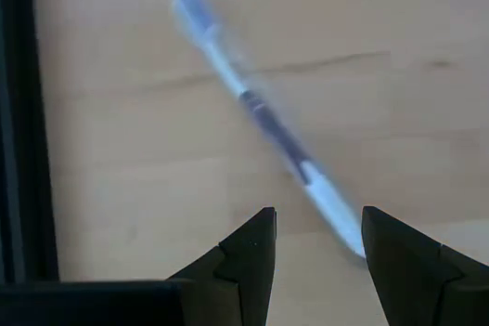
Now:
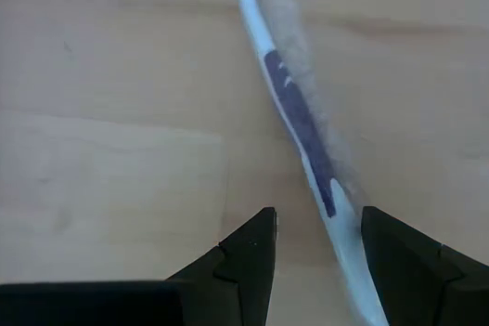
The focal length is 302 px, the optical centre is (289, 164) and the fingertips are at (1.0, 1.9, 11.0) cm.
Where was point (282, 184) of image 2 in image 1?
[275, 181]
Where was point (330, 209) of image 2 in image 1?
[307, 180]
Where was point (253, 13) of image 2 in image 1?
[228, 71]
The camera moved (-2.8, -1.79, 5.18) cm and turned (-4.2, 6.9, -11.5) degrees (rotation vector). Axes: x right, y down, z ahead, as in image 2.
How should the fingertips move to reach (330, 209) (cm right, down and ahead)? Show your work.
Same point in image 1: (307, 180)
Lens distortion: small
With the camera's turn undone = (307, 180) rotated by (4.2, -6.9, 11.5) degrees = (269, 158)
Shift in x = 269 - 330 = -61 px
Pixels from centre = 269 - 289 = -20 px
Depth = (focal length * move right - pixels from centre * move ahead) / shift = (302 * (-2.8) - (-20) * 5.18) / (-61) = (-845.6 - (-103.6)) / (-61) = -742 / (-61) = 12.2 cm
Right of the camera = (x - centre x) * depth / focal length = (330 - 289) * 12.2 / 302 = 1.7 cm
Down from the camera = (y - centre y) * depth / focal length = (209 - 164) * 12.2 / 302 = 1.8 cm
From the fingertips = (right, down, depth) - fingertips = (1.7, 1.8, 12.2) - (1.0, 1.9, 11.0) = (0.7, -0.1, 1.2) cm
Between the fingers? maybe
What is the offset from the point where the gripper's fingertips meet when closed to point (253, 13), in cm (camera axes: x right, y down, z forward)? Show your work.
Same point in image 1: (228, 71)
Lens distortion: small
With the camera's turn undone = (228, 71) rotated by (4.2, -6.9, 11.5) degrees = (211, 28)
Shift in x = 211 - 253 = -42 px
Pixels from centre = 211 - 289 = -78 px
Depth = (focal length * move right - pixels from centre * move ahead) / shift = (302 * (-2.8) - (-78) * 5.18) / (-42) = (-845.6 - (-404.04)) / (-42) = -441.56 / (-42) = 10.5 cm
Right of the camera = (x - centre x) * depth / focal length = (253 - 289) * 10.5 / 302 = -1.3 cm
Down from the camera = (y - centre y) * depth / focal length = (13 - 164) * 10.5 / 302 = -5.2 cm
From the fingertips = (right, down, depth) - fingertips = (-1.3, -5.2, 10.5) - (1.0, 1.9, 11.0) = (-2.3, -7.1, -0.5) cm
Between the fingers? no
